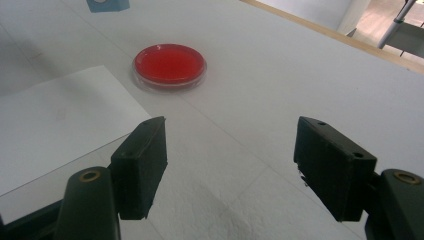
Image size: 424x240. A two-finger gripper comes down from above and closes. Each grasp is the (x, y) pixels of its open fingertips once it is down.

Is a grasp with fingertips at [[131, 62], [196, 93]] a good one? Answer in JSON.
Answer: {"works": true}

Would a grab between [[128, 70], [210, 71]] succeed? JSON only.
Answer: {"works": true}

